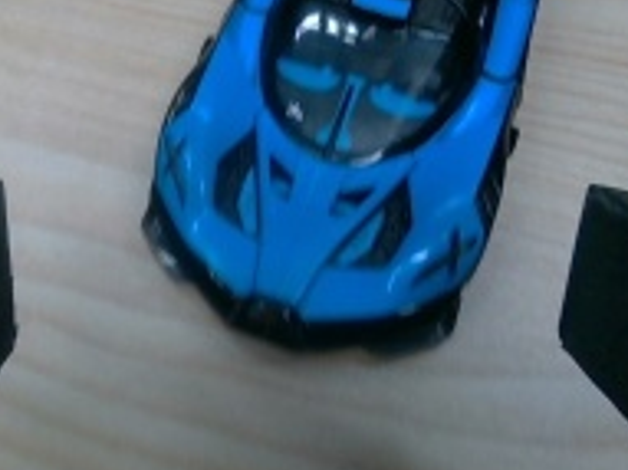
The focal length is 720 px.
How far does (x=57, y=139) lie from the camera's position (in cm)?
16.2

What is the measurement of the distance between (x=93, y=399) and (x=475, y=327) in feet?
0.256

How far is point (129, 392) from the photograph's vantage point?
0.456 feet

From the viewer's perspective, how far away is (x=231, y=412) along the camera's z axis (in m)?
0.140

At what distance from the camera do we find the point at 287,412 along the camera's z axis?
5.55 inches

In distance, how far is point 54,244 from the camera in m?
0.150

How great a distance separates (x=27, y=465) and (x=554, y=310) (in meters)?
0.109

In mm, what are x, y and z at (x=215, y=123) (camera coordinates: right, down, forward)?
(-20, -23, 142)

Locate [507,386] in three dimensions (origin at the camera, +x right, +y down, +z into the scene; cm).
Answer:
(3.7, 2.9, 14.8)

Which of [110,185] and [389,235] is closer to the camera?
[389,235]

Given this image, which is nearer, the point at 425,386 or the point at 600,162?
the point at 425,386

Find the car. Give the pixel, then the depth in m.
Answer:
[366,77], 0.148 m

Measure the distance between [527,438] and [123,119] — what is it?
4.32 inches

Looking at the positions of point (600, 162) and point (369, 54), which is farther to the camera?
point (600, 162)

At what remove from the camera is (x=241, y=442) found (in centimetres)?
13.7

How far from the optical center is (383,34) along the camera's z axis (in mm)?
152

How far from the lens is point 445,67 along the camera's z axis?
0.495 ft

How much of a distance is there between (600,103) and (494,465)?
0.091 m
